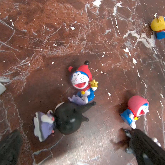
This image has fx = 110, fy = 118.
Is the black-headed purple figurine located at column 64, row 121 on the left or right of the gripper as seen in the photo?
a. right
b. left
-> b
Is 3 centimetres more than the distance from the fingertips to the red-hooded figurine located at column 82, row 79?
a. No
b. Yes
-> a
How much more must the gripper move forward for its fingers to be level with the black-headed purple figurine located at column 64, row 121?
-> 0.021 metres
